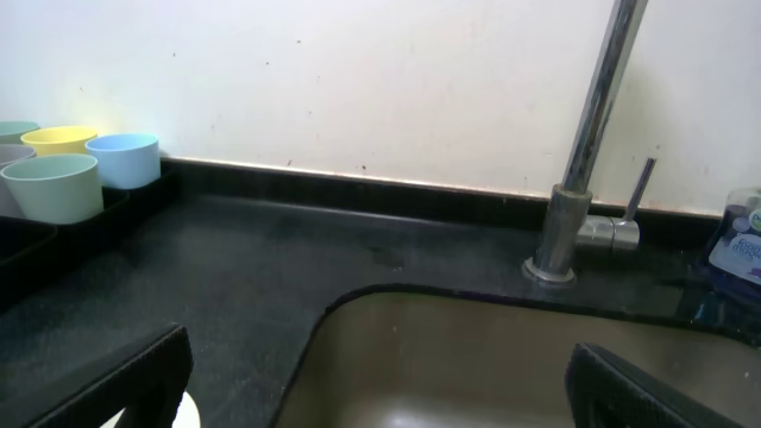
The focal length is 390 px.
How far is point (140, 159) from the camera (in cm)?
46.2
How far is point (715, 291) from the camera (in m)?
0.387
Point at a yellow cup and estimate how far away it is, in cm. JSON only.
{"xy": [56, 140], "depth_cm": 48.0}
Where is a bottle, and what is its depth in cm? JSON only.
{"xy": [733, 250], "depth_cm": 38.7}
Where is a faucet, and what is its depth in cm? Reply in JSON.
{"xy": [572, 230], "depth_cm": 36.9}
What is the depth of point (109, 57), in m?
0.485
